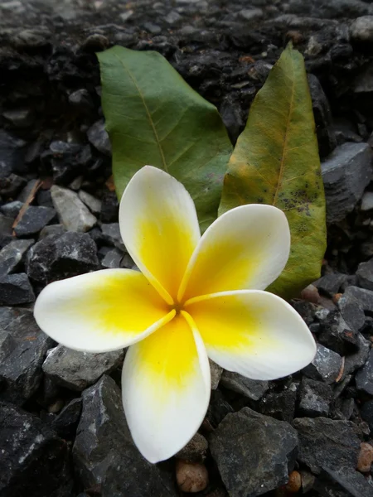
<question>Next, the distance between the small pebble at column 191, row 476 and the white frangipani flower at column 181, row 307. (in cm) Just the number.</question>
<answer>4.3</answer>
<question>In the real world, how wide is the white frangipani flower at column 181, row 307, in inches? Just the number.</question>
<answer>2.4</answer>
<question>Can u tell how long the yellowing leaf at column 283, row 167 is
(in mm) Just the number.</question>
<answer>72</answer>
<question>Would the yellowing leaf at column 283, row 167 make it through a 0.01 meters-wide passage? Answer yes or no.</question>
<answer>no</answer>
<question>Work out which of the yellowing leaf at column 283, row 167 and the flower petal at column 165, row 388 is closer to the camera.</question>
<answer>flower petal</answer>
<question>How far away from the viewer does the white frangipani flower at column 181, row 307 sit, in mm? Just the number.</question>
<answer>179</answer>
